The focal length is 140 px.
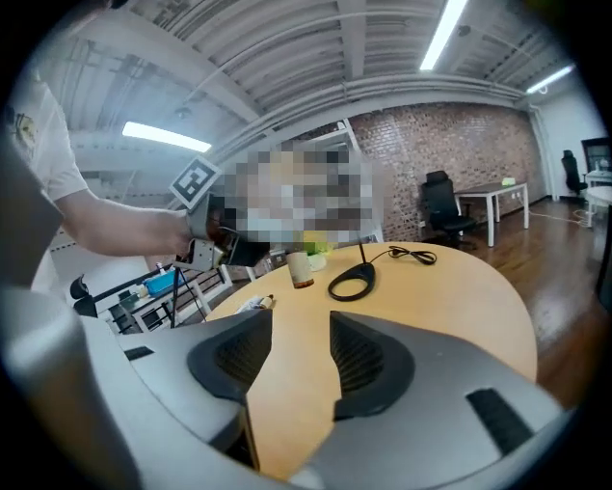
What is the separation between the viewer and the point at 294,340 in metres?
0.305

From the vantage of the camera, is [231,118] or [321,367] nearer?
[321,367]

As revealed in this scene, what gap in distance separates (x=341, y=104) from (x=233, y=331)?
3013 mm

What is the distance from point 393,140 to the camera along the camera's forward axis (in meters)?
1.788

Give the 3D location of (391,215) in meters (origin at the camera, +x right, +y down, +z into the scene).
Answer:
(1.388, -0.464, 2.121)

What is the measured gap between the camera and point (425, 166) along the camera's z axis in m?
1.762

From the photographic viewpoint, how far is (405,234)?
83.92 inches

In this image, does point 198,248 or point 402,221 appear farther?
point 402,221

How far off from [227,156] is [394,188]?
10.557ft

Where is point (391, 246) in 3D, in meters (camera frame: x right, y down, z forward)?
(0.350, 0.008, 0.543)

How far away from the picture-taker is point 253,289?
668 millimetres

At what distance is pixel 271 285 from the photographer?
0.656 meters

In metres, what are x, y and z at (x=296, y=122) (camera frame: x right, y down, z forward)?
(-0.159, -2.136, 2.040)

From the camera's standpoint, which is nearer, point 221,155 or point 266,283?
point 266,283

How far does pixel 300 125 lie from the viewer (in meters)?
2.049

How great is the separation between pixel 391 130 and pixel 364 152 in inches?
24.47

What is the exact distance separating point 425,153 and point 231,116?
10.671 ft

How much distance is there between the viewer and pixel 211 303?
8.073ft

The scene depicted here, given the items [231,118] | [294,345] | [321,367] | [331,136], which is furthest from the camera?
[231,118]

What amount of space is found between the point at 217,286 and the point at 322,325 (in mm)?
3515

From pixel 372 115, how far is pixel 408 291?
2776 millimetres

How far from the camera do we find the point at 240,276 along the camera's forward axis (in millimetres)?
3178

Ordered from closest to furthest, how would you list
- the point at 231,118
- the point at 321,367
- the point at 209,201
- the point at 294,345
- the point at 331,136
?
the point at 209,201
the point at 321,367
the point at 294,345
the point at 331,136
the point at 231,118
